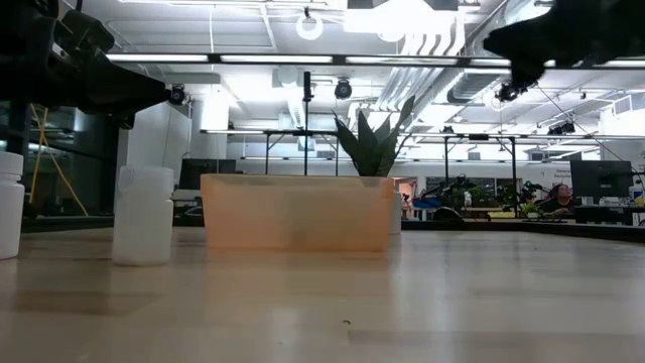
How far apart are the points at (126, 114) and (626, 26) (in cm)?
54.3
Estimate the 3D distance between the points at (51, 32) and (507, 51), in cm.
47.3
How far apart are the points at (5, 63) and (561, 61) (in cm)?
63.6
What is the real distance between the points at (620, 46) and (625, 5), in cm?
9.6
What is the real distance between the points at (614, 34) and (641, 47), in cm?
8.9
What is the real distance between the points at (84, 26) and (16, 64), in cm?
8.2
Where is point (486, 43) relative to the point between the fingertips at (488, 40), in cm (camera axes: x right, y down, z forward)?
0.1, 0.1, 0.6
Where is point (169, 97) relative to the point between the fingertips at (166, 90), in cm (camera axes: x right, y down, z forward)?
-0.2, 0.6, 1.3
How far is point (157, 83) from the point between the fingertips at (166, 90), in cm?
1.9
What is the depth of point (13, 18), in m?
0.375
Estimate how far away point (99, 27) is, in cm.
40.4
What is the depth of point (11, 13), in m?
0.375
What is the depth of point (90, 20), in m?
0.385
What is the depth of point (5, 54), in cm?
37.2
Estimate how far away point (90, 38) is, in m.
0.398
